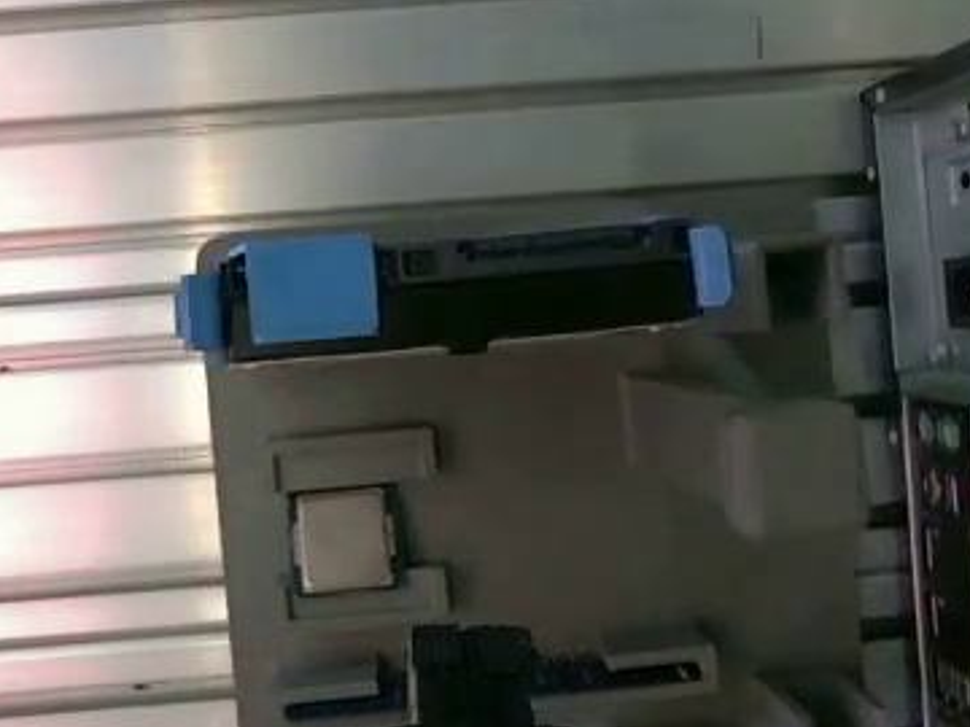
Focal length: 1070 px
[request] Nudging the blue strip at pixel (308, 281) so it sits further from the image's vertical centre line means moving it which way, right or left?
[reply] Left.
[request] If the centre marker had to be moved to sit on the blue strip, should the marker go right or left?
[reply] Left.
